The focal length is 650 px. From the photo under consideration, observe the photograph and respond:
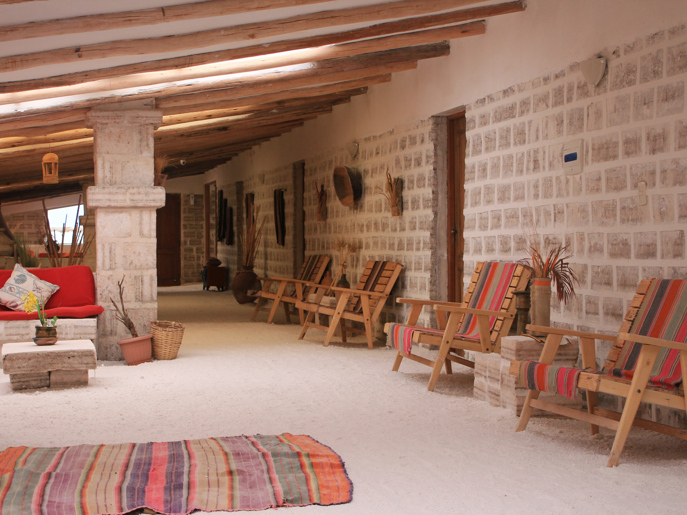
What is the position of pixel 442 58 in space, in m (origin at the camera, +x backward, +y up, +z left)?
(-5.72, 1.74, -0.87)

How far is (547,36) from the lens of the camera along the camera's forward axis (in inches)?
172

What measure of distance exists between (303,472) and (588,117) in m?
2.78

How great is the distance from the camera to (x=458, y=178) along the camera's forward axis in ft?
19.5

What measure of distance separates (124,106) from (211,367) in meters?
2.38

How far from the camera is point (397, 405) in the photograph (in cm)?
396

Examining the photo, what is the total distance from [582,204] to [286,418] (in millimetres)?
2243

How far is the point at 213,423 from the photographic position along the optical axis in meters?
3.49

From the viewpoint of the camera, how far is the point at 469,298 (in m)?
4.77

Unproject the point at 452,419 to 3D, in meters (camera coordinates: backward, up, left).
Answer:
(-3.67, -0.91, -0.61)

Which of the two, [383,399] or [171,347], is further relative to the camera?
[171,347]

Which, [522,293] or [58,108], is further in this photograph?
[58,108]

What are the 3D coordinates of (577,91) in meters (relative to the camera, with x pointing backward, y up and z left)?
(-4.13, 1.05, -1.48)

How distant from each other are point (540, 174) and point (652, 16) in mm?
1245

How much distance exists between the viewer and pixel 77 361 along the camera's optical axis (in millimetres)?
4369

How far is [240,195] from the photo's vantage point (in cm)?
1253

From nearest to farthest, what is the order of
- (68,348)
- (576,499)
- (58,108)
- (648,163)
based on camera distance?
(576,499)
(648,163)
(68,348)
(58,108)

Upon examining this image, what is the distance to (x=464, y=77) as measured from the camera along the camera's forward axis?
17.8 ft

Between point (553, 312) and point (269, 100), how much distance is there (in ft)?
11.3

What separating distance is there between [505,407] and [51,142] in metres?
5.51

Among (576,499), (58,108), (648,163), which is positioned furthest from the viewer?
(58,108)

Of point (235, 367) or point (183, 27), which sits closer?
point (183, 27)

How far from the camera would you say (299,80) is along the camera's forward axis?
5683 mm
